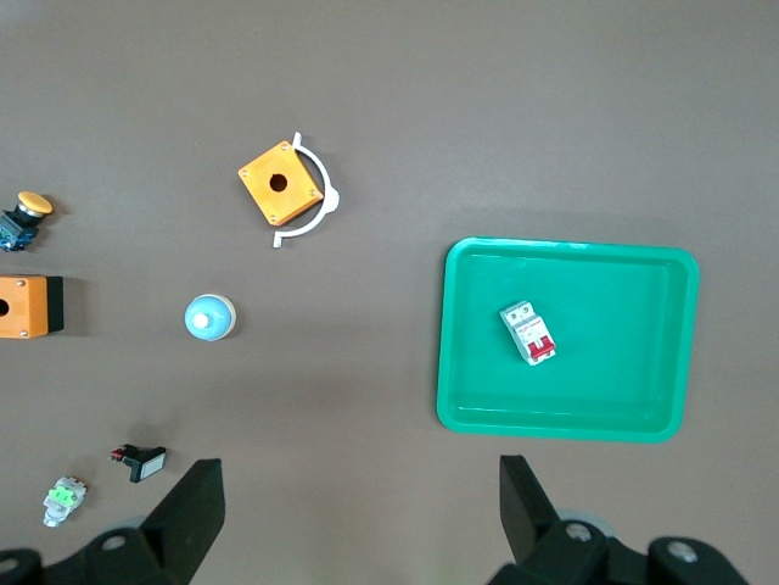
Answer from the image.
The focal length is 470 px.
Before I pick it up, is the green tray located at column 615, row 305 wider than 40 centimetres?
no

